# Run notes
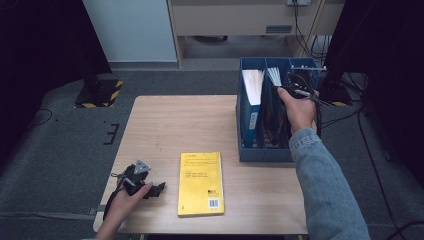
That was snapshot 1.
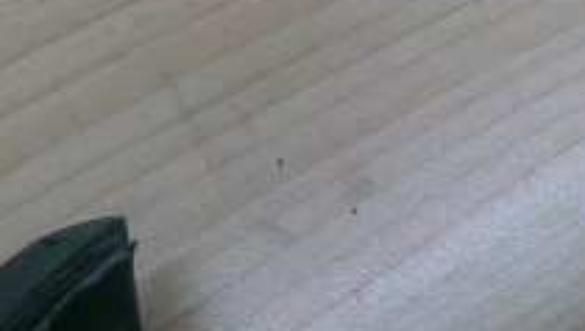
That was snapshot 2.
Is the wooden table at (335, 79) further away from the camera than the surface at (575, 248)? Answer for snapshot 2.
yes
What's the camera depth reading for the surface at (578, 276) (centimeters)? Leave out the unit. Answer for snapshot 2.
10
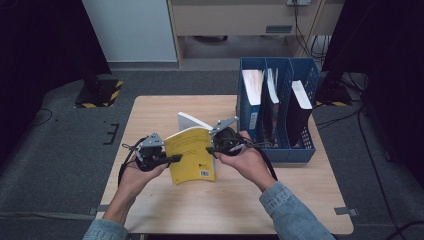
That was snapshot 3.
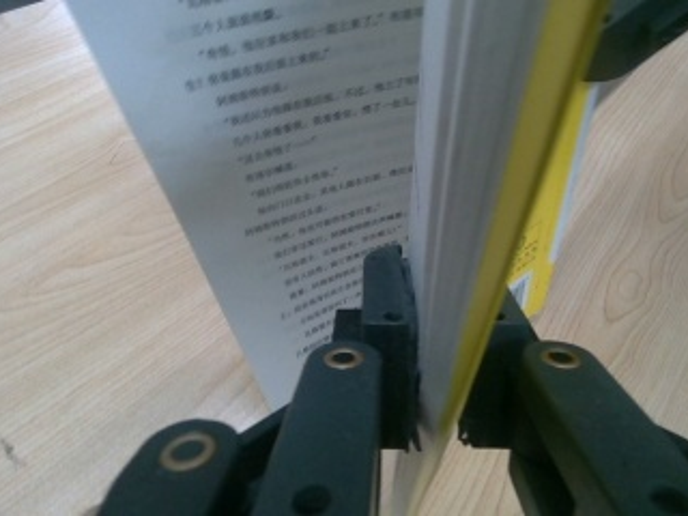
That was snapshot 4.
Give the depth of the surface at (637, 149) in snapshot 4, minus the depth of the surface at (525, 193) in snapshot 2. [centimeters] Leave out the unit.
23
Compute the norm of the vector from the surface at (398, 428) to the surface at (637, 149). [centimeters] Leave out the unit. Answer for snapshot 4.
35
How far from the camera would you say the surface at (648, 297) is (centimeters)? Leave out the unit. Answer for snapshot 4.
26
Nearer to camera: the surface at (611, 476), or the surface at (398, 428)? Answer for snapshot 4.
surface at (611, 476)
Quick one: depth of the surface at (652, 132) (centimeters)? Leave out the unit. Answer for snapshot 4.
35
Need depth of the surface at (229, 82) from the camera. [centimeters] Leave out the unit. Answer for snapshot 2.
12
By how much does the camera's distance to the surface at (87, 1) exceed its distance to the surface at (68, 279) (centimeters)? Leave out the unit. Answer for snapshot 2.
6
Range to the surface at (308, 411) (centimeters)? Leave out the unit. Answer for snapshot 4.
6
